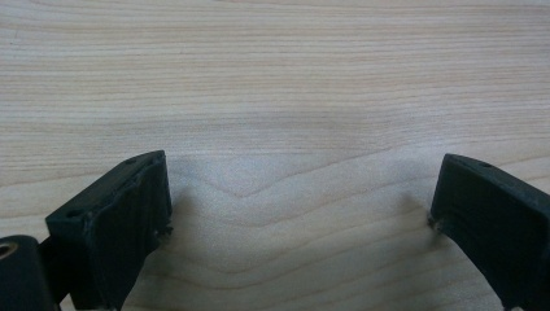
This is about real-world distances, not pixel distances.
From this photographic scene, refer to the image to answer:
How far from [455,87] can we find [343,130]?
0.056 m

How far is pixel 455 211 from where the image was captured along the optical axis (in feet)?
0.260

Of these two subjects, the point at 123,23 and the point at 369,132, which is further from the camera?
the point at 123,23

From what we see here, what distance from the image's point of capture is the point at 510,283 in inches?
2.54

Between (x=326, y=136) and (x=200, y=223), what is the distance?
0.189 ft

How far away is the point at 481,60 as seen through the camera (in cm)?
12.9

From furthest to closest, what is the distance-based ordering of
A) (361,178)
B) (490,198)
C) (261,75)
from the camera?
(261,75), (361,178), (490,198)

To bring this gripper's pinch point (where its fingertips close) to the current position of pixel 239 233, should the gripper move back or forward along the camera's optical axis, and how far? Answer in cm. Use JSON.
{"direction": "back", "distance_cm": 1.7}

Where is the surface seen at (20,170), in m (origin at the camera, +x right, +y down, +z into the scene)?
(-0.096, 0.006, 0.105)

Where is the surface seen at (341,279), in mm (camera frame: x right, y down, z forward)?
(22, 40, 91)

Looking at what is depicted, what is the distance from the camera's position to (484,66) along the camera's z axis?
0.128 metres

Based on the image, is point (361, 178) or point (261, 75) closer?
point (361, 178)

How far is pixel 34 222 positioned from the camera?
0.097m

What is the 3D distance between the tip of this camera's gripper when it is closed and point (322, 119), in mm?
24

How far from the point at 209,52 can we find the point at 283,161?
65 millimetres

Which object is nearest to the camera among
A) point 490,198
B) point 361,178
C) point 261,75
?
point 490,198

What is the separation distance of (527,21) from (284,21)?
0.122m

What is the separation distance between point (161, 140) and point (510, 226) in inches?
4.38

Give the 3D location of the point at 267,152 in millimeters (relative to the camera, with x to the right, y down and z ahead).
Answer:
(-3, -1, 109)

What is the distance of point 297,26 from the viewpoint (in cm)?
13.8

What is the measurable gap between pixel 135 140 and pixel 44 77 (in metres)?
0.057

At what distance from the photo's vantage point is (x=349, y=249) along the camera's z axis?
94 millimetres

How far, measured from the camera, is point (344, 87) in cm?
12.3

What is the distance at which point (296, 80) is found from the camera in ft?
0.406

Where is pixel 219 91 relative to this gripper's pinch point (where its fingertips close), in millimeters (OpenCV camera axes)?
(-33, -35, 8)

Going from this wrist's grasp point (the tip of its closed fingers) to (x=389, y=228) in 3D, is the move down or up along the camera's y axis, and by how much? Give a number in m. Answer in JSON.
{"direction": "down", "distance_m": 0.018}

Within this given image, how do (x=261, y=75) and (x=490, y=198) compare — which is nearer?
(x=490, y=198)
